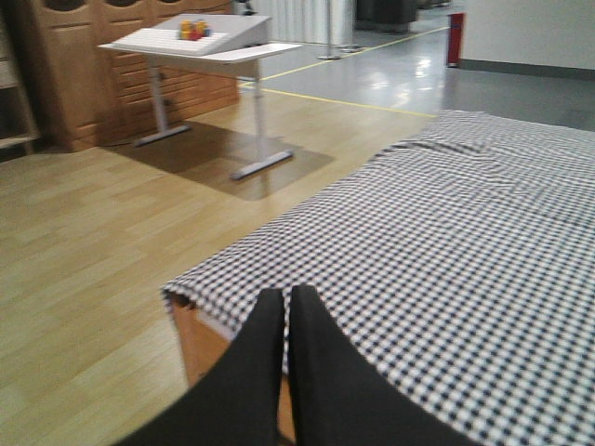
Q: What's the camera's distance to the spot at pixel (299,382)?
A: 9.0cm.
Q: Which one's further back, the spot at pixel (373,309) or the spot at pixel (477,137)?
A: The spot at pixel (477,137).
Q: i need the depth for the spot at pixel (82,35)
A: 293.2cm.
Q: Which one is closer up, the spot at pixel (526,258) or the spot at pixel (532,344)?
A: The spot at pixel (532,344).
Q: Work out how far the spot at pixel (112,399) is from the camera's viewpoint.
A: 127.1cm.
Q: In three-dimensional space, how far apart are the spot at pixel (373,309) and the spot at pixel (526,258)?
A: 34.6cm.
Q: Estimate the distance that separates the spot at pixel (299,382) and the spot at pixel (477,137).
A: 163.5cm.
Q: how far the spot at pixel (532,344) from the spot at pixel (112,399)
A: 107.0cm.
